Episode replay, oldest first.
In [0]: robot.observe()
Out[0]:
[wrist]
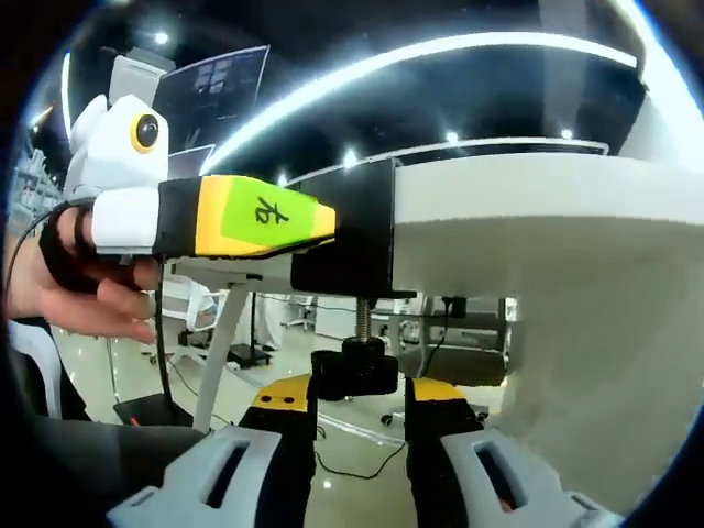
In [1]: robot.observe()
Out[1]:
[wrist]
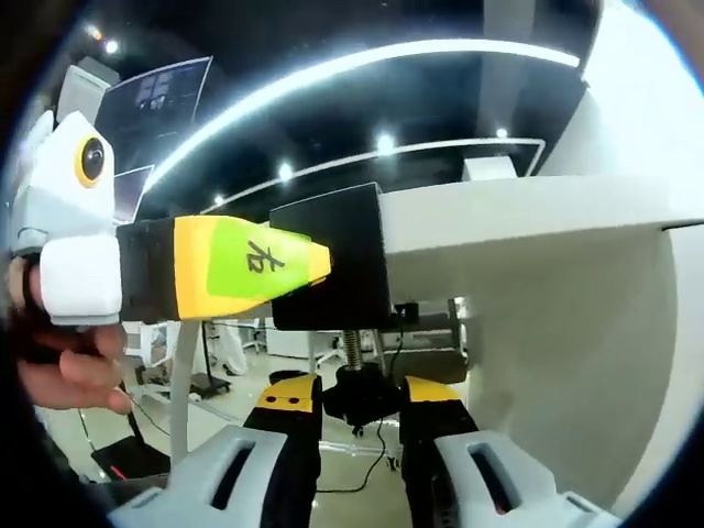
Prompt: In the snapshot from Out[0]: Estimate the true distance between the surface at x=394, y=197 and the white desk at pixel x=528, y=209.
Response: 4.9 cm

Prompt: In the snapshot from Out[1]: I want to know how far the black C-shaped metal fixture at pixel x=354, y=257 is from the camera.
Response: 8.2 cm

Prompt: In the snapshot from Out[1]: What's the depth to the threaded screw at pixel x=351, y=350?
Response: 10.3 cm

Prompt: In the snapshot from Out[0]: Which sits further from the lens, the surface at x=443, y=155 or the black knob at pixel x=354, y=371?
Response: The surface at x=443, y=155

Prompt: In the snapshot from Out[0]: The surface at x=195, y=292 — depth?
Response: 106.7 cm

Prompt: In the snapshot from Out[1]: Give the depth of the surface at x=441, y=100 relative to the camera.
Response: 225.9 cm

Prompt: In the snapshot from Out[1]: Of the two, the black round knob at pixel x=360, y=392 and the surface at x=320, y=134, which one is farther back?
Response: The surface at x=320, y=134

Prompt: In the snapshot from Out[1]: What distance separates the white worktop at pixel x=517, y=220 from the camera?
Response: 7.0 cm

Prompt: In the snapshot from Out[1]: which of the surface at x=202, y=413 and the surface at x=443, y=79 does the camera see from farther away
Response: The surface at x=443, y=79

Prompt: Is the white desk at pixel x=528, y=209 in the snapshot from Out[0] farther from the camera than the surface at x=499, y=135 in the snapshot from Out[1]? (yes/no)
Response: No

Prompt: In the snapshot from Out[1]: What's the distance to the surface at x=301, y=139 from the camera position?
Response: 283.6 cm

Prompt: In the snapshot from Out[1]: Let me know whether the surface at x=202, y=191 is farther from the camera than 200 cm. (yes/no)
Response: Yes

